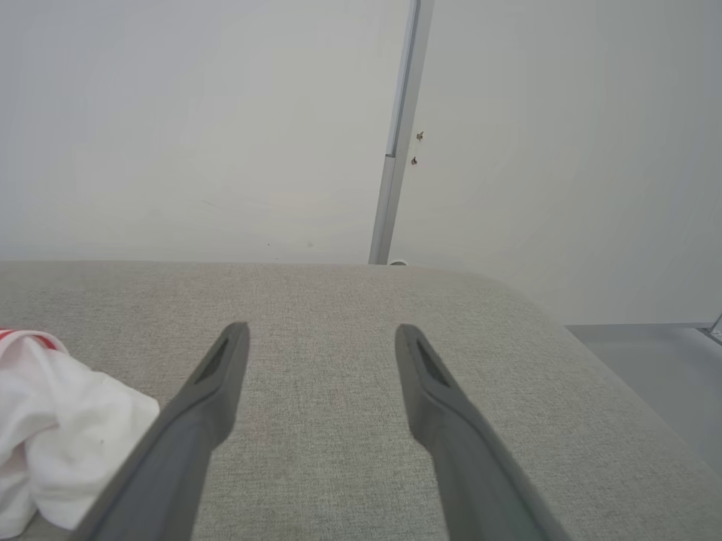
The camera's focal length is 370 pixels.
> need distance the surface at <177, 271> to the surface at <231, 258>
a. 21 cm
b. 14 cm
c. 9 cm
a. 21 cm
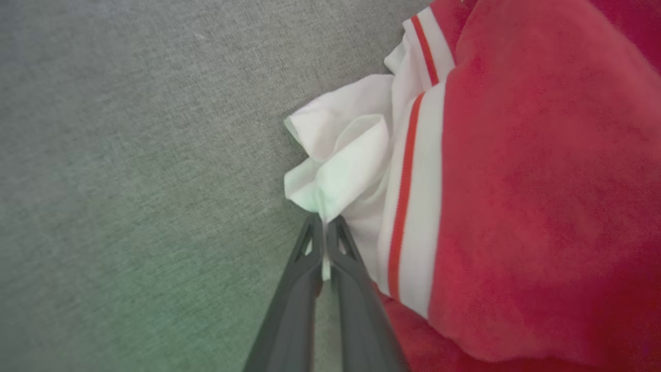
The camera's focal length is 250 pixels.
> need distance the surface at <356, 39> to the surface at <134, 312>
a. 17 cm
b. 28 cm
a. 17 cm
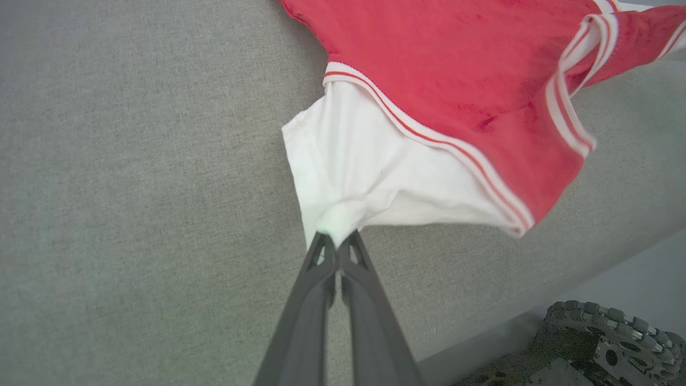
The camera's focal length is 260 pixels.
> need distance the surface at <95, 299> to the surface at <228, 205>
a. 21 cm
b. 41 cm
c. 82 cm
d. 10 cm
d. 10 cm
